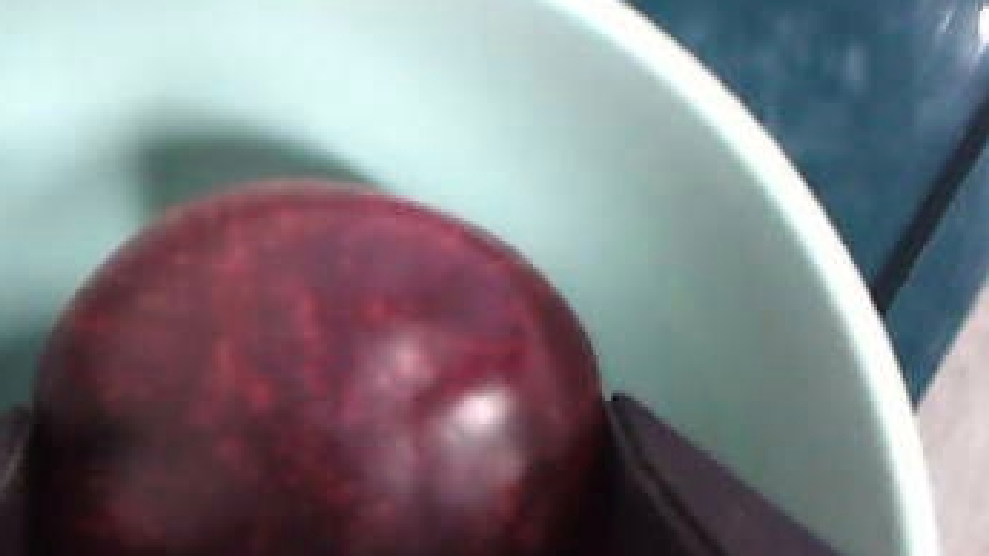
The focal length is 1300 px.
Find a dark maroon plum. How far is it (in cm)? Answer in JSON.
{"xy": [319, 534], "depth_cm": 9.9}
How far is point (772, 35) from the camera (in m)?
0.195
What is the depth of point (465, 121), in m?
0.153
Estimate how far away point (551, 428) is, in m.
0.105
